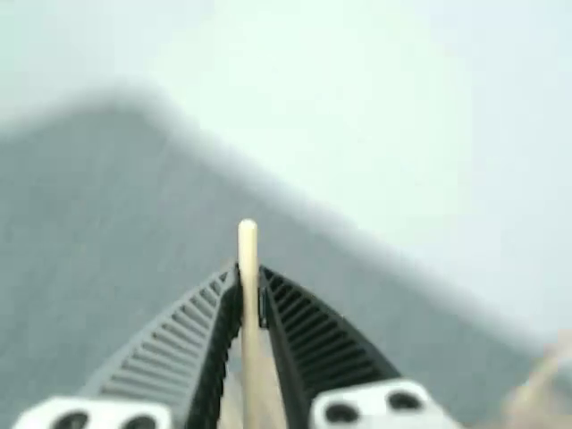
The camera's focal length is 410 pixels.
Which lies at the greater depth: point [20, 348] or point [237, 123]? Answer: point [237, 123]
Estimate depth: point [264, 131]. Answer: 52.7 cm
Say the depth of point [347, 201]. Answer: 52.0 cm
How far does the camera sit from point [206, 224]? Answer: 43.4 cm
